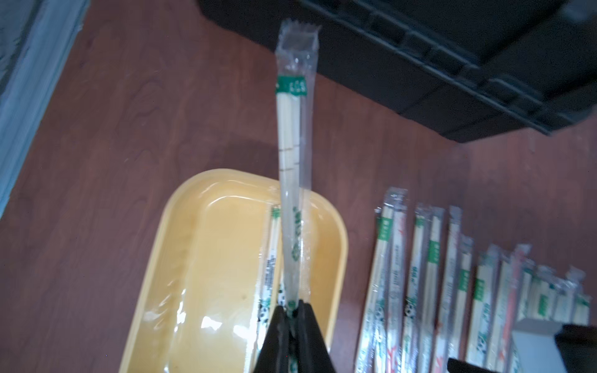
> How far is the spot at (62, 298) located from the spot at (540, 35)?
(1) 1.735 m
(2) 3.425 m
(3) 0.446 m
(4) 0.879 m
3
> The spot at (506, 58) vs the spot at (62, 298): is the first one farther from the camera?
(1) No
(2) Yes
1
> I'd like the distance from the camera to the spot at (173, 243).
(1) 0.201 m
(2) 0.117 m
1
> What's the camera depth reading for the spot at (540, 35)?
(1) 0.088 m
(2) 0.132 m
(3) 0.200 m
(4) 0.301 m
2
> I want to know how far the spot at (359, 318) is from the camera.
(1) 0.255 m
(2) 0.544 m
1
